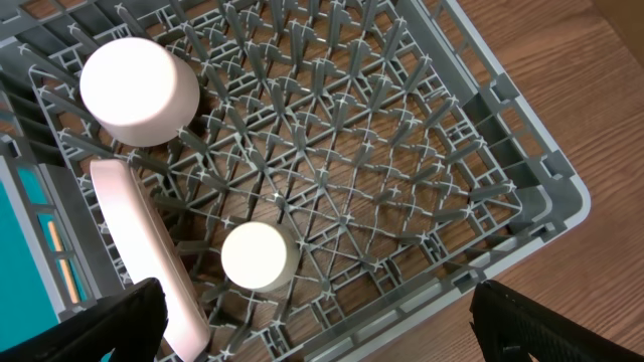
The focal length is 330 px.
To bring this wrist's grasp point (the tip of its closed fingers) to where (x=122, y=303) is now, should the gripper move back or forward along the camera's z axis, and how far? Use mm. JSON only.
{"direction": "back", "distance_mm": 19}

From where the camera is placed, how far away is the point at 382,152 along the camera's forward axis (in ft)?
1.356

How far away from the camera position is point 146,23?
1.417 ft

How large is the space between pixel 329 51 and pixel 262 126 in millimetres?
134

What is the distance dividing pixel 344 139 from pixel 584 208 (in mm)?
259

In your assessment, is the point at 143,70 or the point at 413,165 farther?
the point at 413,165

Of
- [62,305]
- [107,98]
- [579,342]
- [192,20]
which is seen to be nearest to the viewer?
[579,342]

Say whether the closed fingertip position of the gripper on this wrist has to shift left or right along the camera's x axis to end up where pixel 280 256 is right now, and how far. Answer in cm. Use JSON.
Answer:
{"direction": "left", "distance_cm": 3.3}

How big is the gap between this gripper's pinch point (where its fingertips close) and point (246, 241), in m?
0.200

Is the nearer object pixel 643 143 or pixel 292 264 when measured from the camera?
pixel 292 264

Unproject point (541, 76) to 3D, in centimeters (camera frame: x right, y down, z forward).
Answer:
(30.7, -14.1, 44.5)

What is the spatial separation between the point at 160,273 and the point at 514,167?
379 millimetres

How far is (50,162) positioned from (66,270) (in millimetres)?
135

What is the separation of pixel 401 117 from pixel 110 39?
15.45 inches

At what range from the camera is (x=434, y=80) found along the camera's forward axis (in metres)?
0.423

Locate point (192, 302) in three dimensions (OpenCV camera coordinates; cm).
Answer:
(-8.7, 8.5, 22.5)

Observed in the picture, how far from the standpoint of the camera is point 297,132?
38.4 centimetres

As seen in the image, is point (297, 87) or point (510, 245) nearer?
point (510, 245)

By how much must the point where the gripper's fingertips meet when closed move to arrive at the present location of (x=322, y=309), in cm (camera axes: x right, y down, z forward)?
(0.4, 11.4, 27.9)

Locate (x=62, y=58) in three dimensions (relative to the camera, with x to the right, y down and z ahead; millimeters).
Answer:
(-328, -155, 414)

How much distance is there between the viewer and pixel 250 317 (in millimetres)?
370

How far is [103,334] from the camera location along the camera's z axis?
0.225 feet

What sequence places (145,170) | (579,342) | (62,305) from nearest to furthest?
(579,342)
(62,305)
(145,170)

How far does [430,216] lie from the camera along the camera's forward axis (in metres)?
0.391

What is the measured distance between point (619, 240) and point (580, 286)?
7.9 centimetres

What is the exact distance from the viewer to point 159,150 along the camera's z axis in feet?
1.328

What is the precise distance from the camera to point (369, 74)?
43.2 cm
